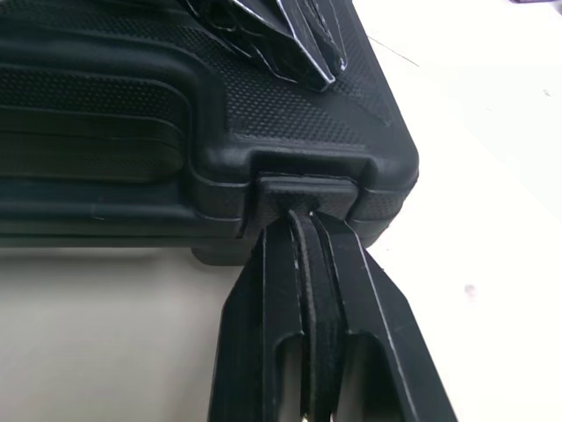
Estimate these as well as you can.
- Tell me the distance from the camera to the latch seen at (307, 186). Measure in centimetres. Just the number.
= 8.6
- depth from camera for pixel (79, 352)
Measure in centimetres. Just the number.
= 9.8
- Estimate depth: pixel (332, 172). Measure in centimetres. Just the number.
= 9.0
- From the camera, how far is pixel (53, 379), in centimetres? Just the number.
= 9.3
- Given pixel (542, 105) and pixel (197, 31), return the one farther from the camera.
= pixel (542, 105)
